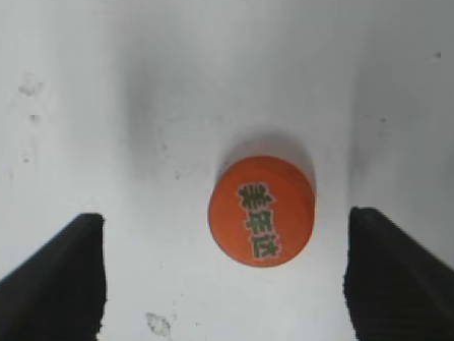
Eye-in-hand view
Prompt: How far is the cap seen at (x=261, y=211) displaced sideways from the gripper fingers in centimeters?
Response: 0.9cm right

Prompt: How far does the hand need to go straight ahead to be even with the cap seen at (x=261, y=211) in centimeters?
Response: 0.6cm

